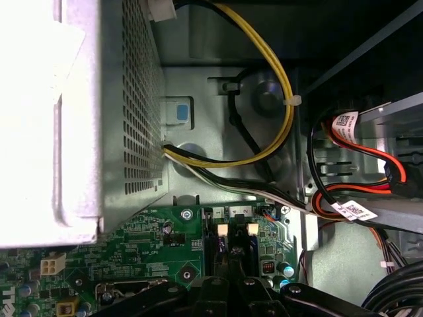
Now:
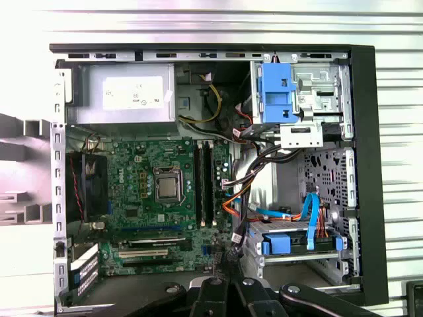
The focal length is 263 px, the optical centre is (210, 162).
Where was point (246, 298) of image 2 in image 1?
on the gripper
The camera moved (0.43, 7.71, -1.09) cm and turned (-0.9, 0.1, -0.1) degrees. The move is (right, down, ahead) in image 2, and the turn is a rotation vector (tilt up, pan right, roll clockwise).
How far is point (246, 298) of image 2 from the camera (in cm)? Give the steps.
In image 1: it moves with the camera, so can't triangulate
Depth by eye ≈ 11.1 cm
